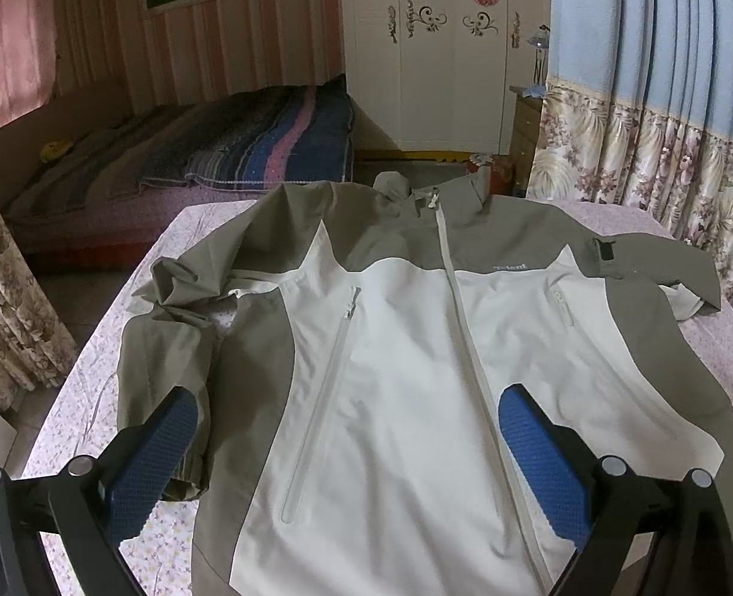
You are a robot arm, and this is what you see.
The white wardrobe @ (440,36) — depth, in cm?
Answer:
206.3cm
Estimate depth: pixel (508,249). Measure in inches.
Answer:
19.7in
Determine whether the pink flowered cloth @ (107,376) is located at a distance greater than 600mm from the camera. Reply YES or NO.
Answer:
NO
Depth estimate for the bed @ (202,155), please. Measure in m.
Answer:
1.394m
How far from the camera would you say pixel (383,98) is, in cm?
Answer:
238.9cm
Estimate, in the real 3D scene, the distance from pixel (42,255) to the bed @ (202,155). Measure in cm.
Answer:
122.8cm
